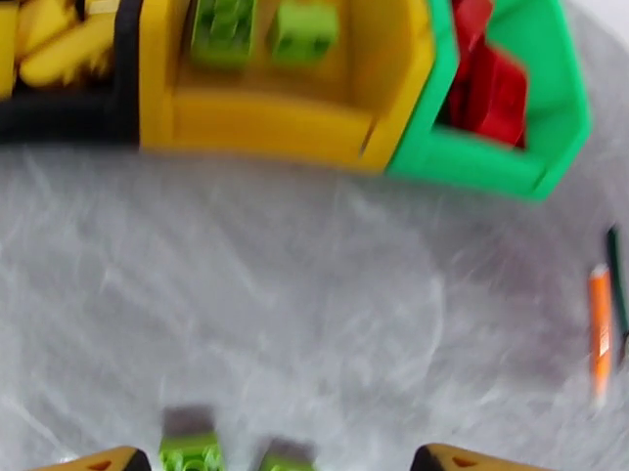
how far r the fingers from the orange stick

about 32.4 centimetres

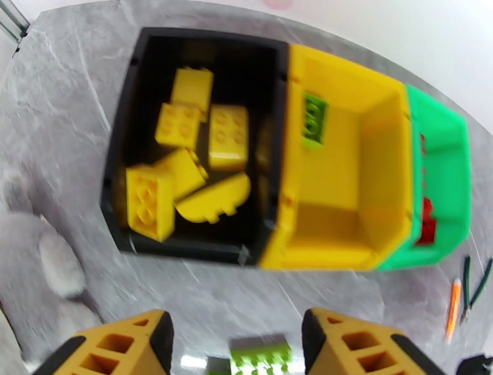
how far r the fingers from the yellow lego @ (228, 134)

about 16.6 centimetres

